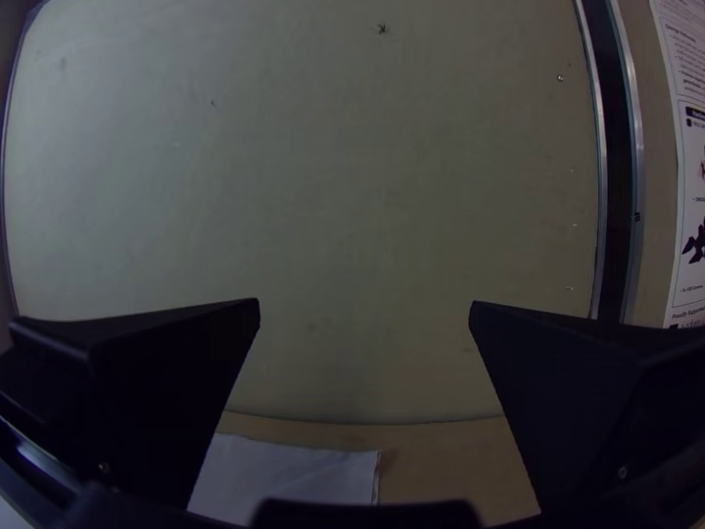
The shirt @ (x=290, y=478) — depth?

0.416 m.

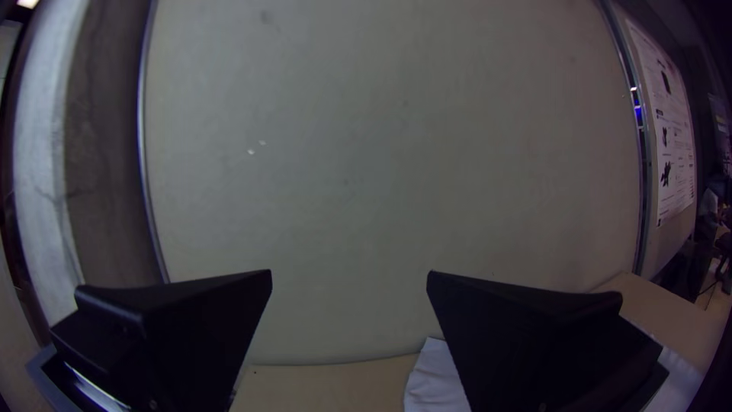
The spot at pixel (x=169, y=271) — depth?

0.493 m.

